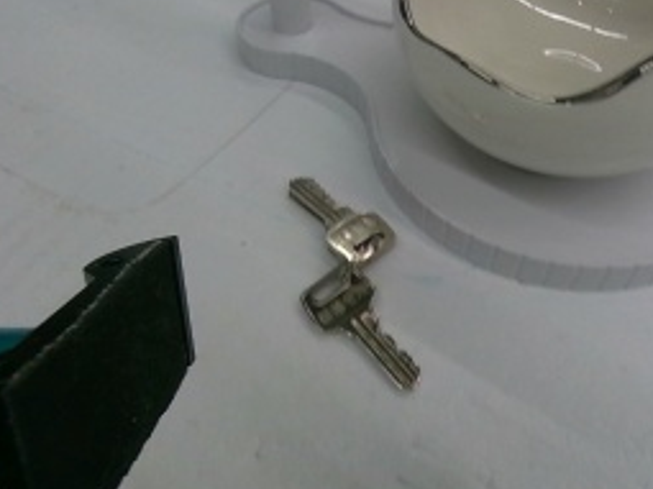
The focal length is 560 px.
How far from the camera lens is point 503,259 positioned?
0.199m

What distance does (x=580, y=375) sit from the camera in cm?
17.8

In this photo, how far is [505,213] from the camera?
206 millimetres

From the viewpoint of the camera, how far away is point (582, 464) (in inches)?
6.36

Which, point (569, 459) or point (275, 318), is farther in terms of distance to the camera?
point (275, 318)

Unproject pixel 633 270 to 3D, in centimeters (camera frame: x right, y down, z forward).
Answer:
(11.1, 0.9, 18.9)

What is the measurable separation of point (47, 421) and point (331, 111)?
22.2 cm

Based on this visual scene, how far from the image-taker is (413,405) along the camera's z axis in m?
0.178

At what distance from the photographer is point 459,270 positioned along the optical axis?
20.7 centimetres

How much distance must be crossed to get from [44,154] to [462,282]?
19.3cm

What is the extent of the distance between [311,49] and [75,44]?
133 mm

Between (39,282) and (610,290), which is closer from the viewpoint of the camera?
(610,290)

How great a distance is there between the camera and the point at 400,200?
8.86 inches

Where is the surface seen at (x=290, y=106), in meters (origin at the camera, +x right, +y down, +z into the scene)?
(-0.016, -0.067, 0.270)

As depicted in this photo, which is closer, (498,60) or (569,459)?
(569,459)

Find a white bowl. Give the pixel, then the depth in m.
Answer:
(590, 32), 0.233 m

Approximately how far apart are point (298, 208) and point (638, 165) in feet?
0.426

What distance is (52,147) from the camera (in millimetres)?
265
